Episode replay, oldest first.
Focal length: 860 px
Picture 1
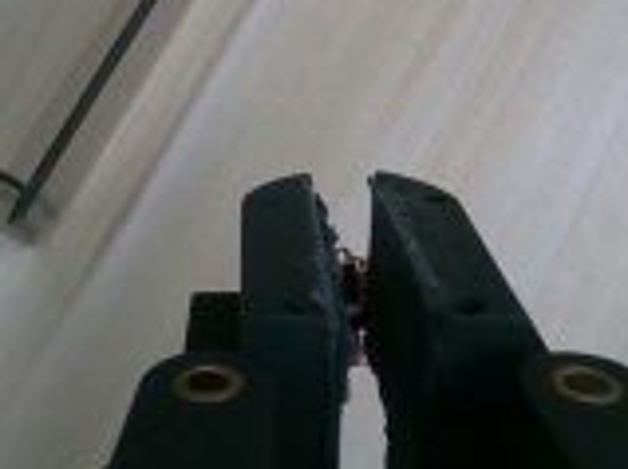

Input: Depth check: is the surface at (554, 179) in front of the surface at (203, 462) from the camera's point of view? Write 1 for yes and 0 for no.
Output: 0
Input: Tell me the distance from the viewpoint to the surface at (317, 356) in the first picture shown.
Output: ~78 millimeters.
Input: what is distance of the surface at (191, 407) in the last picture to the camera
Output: ~68 millimeters.
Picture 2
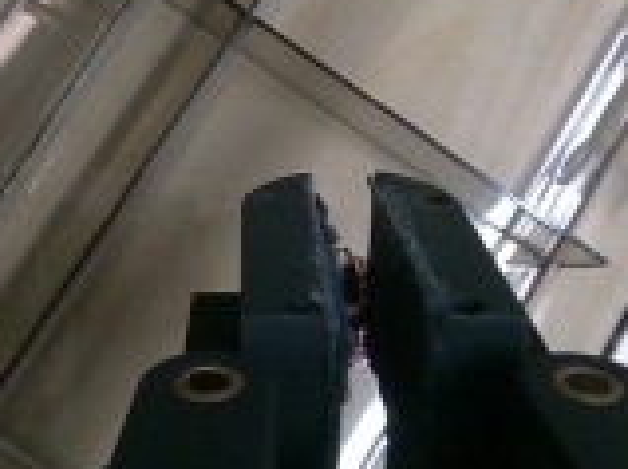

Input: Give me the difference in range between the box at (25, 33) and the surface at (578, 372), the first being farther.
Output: ~59 millimeters.
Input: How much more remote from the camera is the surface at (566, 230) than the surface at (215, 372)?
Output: ~75 millimeters.
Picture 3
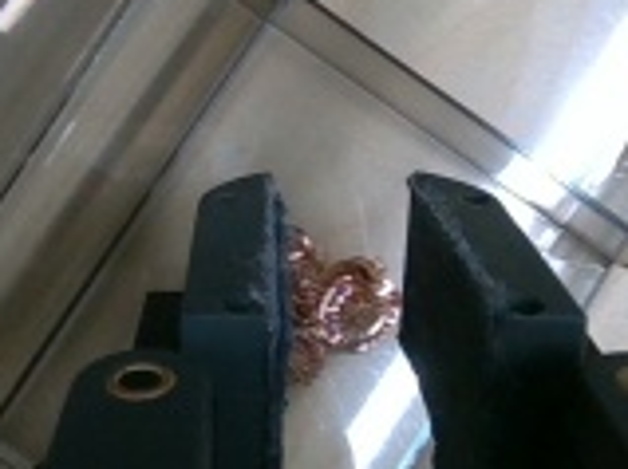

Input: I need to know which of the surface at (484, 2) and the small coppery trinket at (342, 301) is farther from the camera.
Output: The surface at (484, 2).
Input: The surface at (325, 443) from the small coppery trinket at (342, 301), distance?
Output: ~33 millimeters.
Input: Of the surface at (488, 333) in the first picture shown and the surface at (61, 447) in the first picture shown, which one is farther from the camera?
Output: The surface at (61, 447) in the first picture shown.
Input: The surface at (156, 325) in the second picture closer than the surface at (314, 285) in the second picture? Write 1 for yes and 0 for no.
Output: 0
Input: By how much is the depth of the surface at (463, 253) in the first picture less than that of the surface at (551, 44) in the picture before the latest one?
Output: 64 millimeters.
